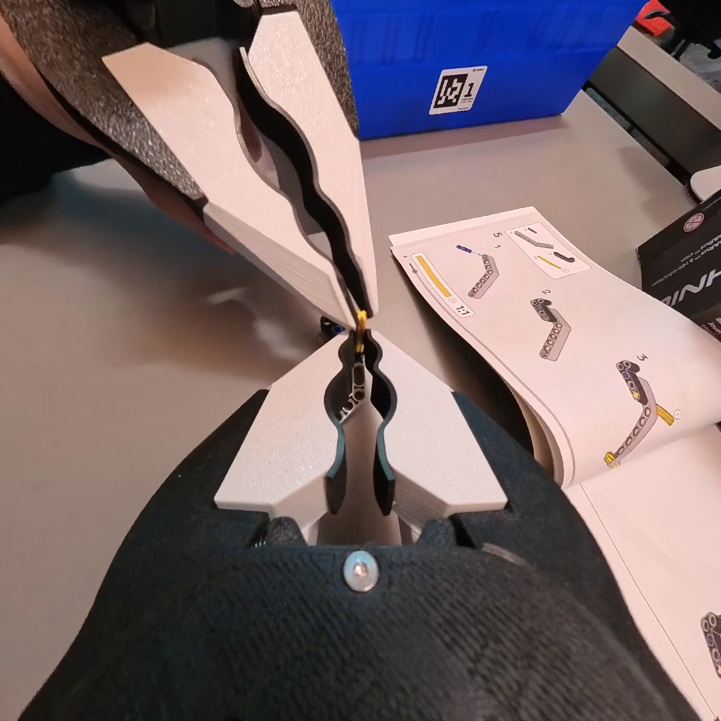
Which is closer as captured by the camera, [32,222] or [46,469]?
[46,469]

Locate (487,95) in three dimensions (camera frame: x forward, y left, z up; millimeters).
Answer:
(250, -105, 219)

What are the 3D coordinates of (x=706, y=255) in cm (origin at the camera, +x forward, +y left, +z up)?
(17.6, -20.1, 6.1)

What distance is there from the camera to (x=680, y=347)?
0.510 ft

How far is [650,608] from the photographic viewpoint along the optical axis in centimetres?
13.5

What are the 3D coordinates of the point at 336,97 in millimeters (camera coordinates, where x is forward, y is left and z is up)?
(106, 8, 92)

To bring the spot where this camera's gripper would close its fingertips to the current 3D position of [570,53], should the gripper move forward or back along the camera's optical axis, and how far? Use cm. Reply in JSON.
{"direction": "forward", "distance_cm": 8.7}

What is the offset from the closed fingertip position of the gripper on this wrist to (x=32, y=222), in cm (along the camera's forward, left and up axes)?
(3.7, 20.6, 7.2)

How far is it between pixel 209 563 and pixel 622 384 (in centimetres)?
17.2

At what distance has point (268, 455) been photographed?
7.4 cm

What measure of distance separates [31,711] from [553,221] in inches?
12.36

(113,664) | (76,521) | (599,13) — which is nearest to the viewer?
(113,664)

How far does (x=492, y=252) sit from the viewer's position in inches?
8.24

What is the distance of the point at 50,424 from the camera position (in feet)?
0.473

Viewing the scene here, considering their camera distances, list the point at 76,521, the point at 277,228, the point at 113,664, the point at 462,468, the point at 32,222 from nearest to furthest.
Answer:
the point at 113,664 < the point at 462,468 < the point at 277,228 < the point at 76,521 < the point at 32,222

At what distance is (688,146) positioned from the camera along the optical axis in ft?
0.972

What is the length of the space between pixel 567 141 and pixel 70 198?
403 mm

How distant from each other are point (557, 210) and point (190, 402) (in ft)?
0.966

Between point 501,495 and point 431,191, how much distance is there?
23.6cm

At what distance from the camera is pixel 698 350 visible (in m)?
0.155

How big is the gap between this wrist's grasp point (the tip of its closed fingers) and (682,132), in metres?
0.420

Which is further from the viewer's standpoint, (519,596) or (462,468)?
(462,468)

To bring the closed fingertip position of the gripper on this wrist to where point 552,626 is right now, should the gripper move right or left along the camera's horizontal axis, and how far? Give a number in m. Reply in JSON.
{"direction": "right", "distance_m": 0.028}

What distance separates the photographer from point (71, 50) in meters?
0.078

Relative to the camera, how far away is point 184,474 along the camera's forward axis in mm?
69

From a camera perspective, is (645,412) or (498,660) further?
(645,412)

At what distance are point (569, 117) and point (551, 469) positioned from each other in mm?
351
